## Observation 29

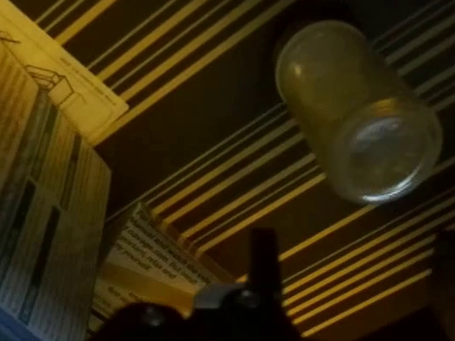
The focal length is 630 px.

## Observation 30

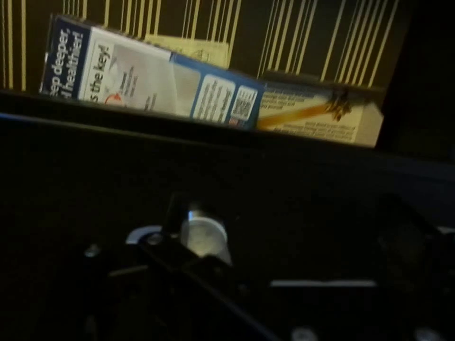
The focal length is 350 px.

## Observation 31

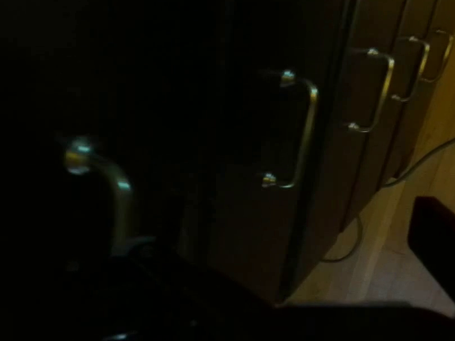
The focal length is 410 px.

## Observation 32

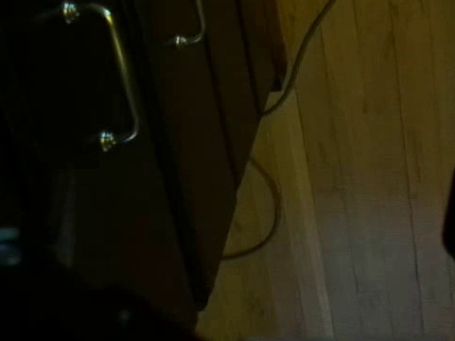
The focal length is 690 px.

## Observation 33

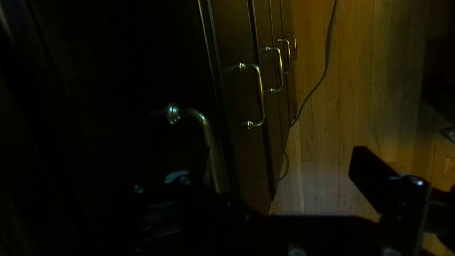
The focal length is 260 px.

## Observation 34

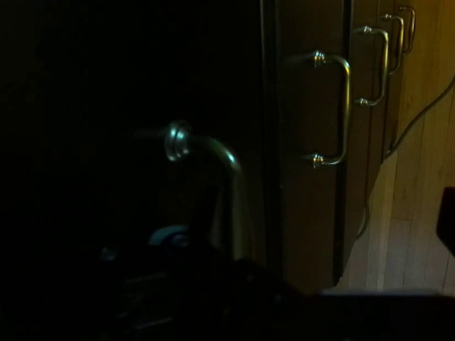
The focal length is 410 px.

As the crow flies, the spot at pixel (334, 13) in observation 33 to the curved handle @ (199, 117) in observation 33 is 1107 mm.
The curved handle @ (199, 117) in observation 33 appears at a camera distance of 213 mm.
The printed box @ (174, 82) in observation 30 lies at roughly 296 mm from the camera.
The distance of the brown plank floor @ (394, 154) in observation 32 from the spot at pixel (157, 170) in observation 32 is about 916 mm.
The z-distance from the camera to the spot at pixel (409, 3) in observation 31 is 592 mm.
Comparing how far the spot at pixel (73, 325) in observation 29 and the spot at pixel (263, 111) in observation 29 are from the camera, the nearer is the spot at pixel (73, 325) in observation 29.
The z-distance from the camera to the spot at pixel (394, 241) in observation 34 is 1363 mm.
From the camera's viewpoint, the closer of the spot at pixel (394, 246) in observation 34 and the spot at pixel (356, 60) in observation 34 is the spot at pixel (356, 60) in observation 34.
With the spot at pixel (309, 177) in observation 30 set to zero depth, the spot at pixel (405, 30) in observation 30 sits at 140 mm.
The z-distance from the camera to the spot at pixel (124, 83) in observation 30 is 290 mm.
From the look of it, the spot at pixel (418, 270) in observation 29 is 378 mm from the camera.
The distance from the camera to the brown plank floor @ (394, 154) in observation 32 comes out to 1438 mm.
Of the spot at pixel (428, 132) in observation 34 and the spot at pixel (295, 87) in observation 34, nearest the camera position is the spot at pixel (295, 87) in observation 34.
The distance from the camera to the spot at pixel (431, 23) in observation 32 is 1293 mm.
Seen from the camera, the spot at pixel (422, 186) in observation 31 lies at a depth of 1191 mm.
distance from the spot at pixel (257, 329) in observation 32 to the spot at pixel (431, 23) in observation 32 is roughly 847 mm
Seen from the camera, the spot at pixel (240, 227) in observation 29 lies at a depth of 356 mm.
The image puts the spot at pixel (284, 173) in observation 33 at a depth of 1484 mm.
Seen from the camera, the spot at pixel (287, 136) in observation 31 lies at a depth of 401 mm.
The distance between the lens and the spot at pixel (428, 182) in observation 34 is 1225 mm.
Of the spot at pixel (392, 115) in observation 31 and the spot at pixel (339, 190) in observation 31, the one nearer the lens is the spot at pixel (339, 190) in observation 31.
